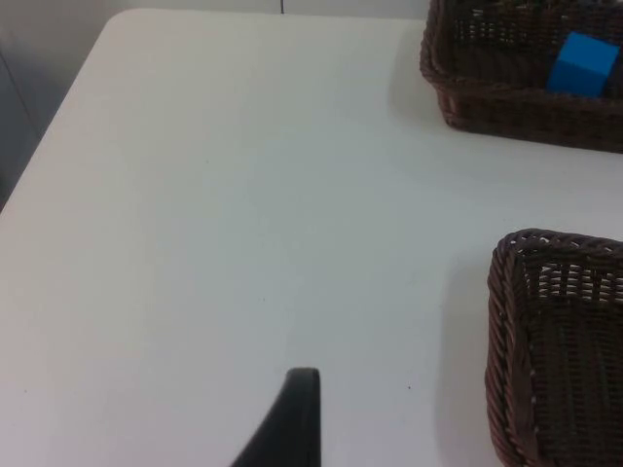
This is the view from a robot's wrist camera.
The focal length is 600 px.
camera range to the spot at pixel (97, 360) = 17.2 inches
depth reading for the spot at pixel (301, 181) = 22.0 inches
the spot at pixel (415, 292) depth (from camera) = 18.8 inches
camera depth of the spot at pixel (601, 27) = 25.4 inches
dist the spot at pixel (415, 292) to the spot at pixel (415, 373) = 2.8 inches
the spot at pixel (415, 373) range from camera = 17.0 inches
